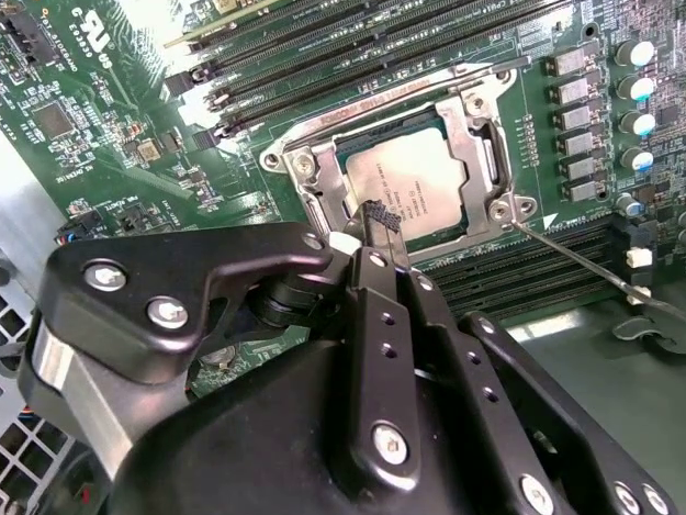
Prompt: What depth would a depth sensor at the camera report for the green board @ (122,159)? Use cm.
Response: 17.5

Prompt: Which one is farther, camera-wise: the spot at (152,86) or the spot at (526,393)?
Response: spot at (152,86)

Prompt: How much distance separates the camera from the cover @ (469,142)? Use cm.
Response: 16.4

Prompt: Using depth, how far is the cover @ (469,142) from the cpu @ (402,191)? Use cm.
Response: 3.1

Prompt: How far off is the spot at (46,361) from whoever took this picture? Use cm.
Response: 7.4

